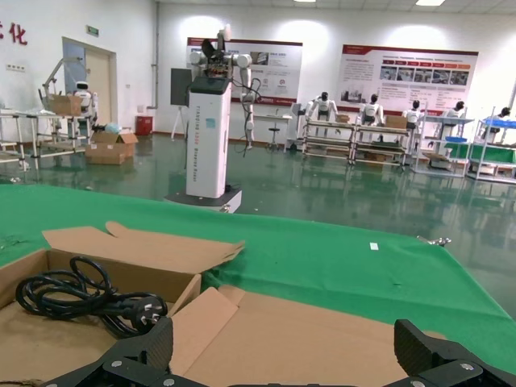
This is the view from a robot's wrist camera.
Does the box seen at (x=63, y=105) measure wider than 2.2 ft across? Nope
